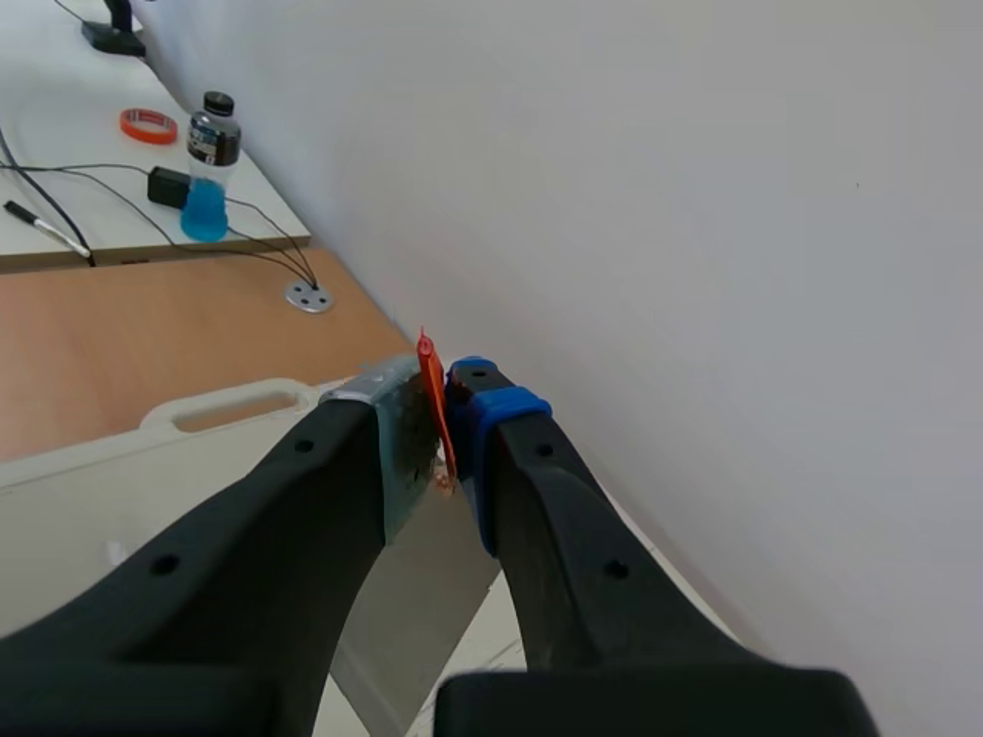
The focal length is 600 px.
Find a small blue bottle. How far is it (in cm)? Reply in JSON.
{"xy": [217, 134], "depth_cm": 83.0}
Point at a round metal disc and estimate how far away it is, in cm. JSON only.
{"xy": [301, 295], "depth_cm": 95.3}
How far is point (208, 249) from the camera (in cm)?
94.2
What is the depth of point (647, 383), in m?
0.68
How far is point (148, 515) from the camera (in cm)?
39.2
